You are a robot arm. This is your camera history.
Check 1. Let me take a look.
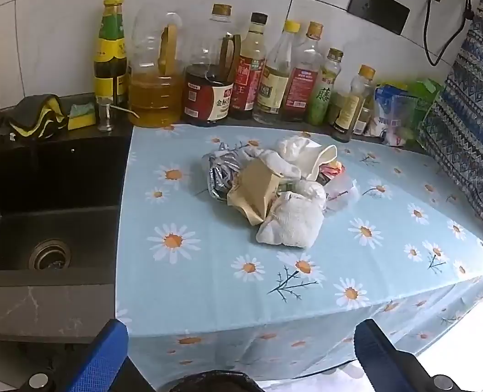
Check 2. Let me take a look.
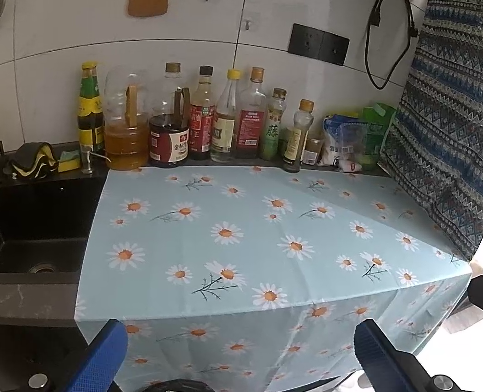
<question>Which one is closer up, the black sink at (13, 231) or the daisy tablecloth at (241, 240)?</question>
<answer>the daisy tablecloth</answer>
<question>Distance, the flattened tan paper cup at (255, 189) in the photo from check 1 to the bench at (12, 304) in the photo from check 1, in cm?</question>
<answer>35.0 cm</answer>
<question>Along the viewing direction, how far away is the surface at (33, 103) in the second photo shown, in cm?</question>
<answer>59.5 cm</answer>
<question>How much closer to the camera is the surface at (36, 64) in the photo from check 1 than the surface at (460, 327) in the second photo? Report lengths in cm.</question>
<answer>91.3 cm</answer>
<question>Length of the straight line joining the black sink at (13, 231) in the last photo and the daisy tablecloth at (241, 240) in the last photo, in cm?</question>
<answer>67.5 cm</answer>
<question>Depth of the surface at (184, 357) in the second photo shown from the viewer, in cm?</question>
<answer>45.5 cm</answer>
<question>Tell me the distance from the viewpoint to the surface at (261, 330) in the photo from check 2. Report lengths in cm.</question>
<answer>42.8 cm</answer>
